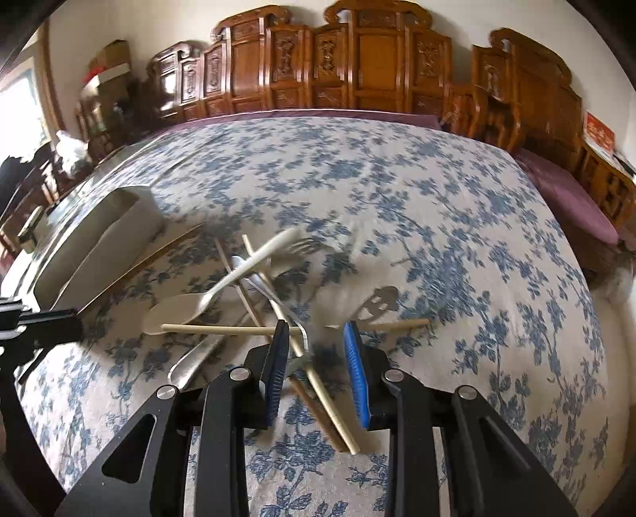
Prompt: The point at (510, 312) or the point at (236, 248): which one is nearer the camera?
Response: The closer one is the point at (510, 312).

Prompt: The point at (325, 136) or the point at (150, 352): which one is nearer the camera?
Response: The closer one is the point at (150, 352).

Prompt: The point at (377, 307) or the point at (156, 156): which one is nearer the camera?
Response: The closer one is the point at (377, 307).

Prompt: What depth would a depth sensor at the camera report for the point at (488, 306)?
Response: 16.9 centimetres, roughly.

